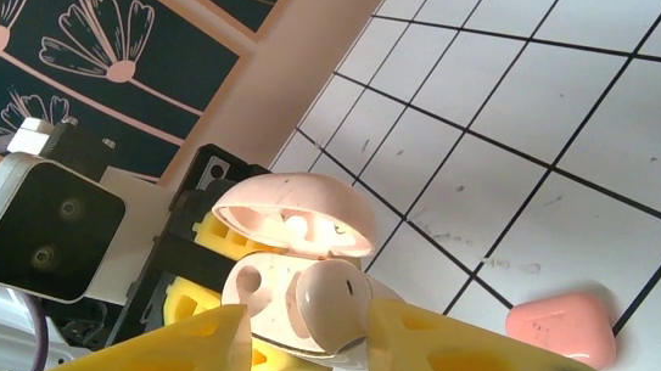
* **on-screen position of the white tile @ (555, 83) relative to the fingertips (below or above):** above
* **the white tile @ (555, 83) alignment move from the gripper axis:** 20.9 centimeters to the right, 5.5 centimeters down
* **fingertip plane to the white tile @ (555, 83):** 30.8 centimeters
